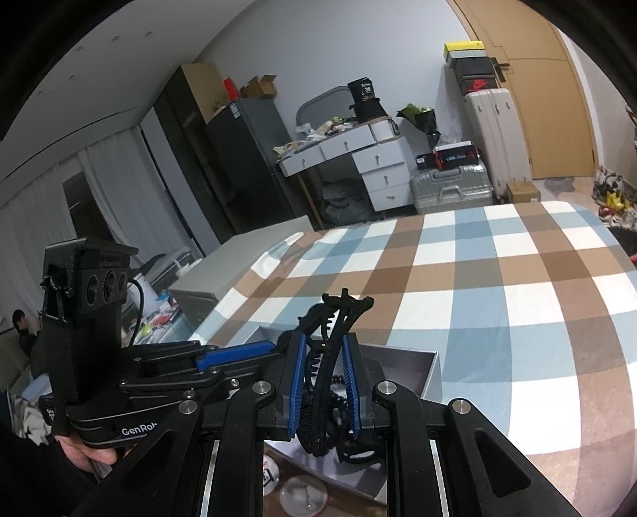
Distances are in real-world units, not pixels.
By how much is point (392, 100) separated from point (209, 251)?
2758mm

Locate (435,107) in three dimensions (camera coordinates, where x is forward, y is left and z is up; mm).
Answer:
(1408, -845, 1296)

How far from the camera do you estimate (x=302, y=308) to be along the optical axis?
0.371 m

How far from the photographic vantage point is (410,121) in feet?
4.671

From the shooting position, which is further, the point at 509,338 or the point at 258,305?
the point at 258,305

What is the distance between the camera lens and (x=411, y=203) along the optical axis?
1567 mm

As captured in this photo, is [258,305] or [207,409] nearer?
[207,409]

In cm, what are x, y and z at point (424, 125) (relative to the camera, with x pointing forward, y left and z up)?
(138.8, -70.0, 106.8)

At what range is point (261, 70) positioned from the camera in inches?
67.48

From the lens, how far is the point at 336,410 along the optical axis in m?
0.139

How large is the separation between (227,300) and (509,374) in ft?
1.554

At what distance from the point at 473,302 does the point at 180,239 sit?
3.541 meters

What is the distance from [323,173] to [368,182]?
0.662 meters

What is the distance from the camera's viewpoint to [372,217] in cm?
181.4

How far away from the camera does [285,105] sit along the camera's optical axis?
1889 mm

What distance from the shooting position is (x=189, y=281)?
64.7 centimetres

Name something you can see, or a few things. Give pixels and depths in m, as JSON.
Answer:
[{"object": "box", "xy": [431, 370], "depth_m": 0.126}]

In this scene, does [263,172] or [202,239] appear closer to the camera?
[263,172]
